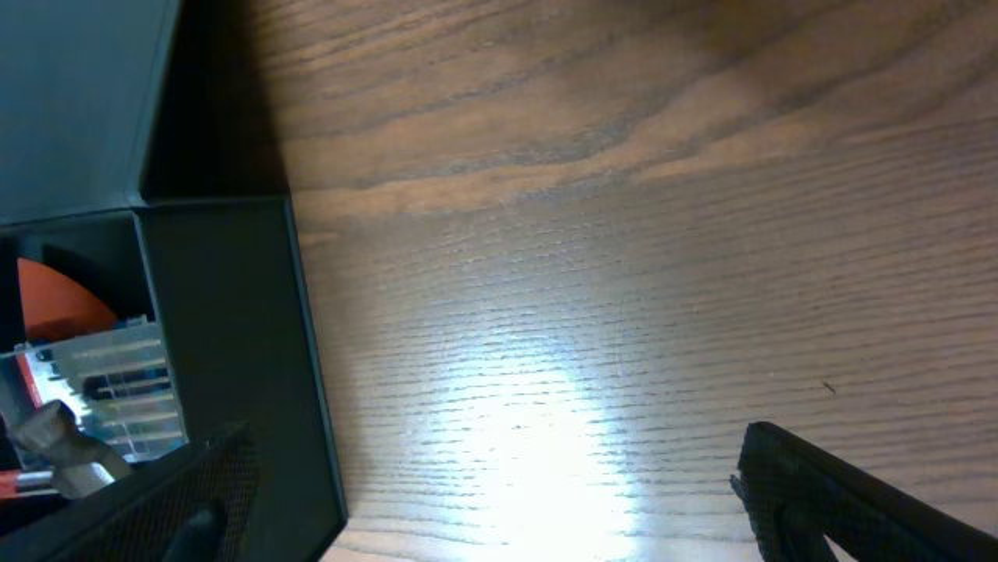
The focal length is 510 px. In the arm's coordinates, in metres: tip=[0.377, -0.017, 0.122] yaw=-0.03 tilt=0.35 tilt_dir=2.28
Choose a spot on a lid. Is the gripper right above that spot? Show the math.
Lid: at (84, 49)
Spot straight below the gripper: (570, 308)
Offset right in the image: about -0.194 m
Offset up in the image: about 0.107 m
Image right, in the arm's axes = (cos(yaw), sin(yaw)) = (cos(-0.03), sin(-0.03)) = (1.000, -0.030)
Image up, in the arm's axes = (-sin(yaw), cos(yaw)) = (0.030, 1.000)
Move = offset right * image right + offset up * image up = -0.194 * (1.000, -0.030) + 0.107 * (0.030, 1.000) = (-0.191, 0.113) m
Goal = tip + move = (0.377, -0.017) + (-0.191, 0.113) = (0.186, 0.096) m
Length of the move = sqrt((-0.191)^2 + 0.113^2) = 0.222 m
Lined up (within 0.02 m)? 0.222 >= 0.02, so no
